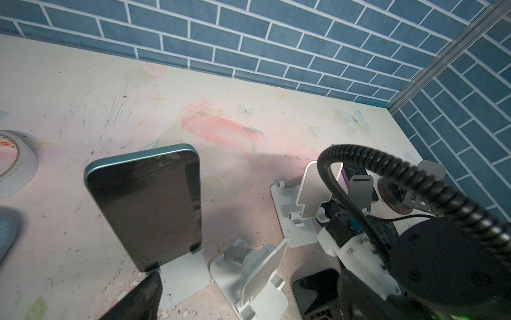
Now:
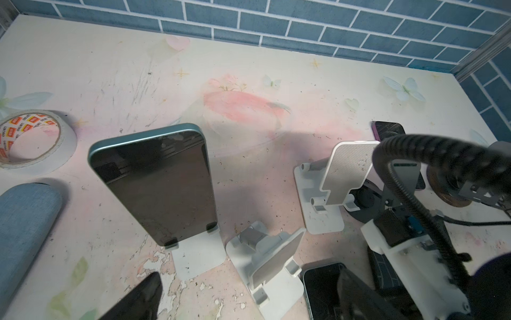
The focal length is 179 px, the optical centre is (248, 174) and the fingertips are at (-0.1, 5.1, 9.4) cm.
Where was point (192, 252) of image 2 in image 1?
[174, 277]
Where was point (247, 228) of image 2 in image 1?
[231, 246]
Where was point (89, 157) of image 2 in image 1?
[85, 176]
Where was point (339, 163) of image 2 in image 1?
[311, 179]
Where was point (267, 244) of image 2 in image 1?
[255, 257]
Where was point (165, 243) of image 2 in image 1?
[145, 269]
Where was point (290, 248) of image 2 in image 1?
[276, 258]
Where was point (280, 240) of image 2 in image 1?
[267, 251]
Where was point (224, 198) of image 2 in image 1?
[206, 218]
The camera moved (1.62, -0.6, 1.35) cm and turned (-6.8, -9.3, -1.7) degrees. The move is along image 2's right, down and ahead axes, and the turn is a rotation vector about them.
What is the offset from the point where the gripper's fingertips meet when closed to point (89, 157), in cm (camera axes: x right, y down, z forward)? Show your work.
Same point in image 1: (85, 176)
Lens distortion: small
With the camera's turn undone = (85, 176) rotated by (6.8, 9.3, 1.7) degrees = (131, 152)
Parallax in x = 131 - 89 = 42 px
Pixels from centre = 131 - 248 = -117 px
Depth = (focal length * move right - pixels from centre * move ahead) / parallax = (179 * 1.62 - (-117) * 1.35) / 42 = (289.98 - (-157.95)) / 42 = 447.93 / 42 = 10.7 cm
Right of the camera = (x - centre x) * depth / focal length = (89 - 248) * 10.7 / 179 = -9.5 cm
Down from the camera = (y - centre y) * depth / focal length = (157 - 174) * 10.7 / 179 = -1.0 cm
From the fingertips = (right, down, depth) - fingertips = (-9.5, -1.0, 10.7) - (-0.1, 5.1, 9.4) = (-9.4, -6.1, 1.3) cm
Between the fingers? no
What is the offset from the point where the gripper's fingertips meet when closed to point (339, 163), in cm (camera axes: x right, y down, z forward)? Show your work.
Same point in image 1: (311, 179)
Lens distortion: small
With the camera's turn undone = (311, 179) rotated by (6.8, 9.3, 1.7) degrees = (346, 160)
Parallax in x = 346 - 339 = 7 px, too small to triangulate
Depth by eye: about 22.3 cm
Right of the camera = (x - centre x) * depth / focal length = (339 - 248) * 22.3 / 179 = 11.3 cm
Down from the camera = (y - centre y) * depth / focal length = (163 - 174) * 22.3 / 179 = -1.4 cm
From the fingertips = (right, down, depth) - fingertips = (11.3, -1.4, 22.3) - (-0.1, 5.1, 9.4) = (11.4, -6.5, 12.9) cm
Between the fingers? no
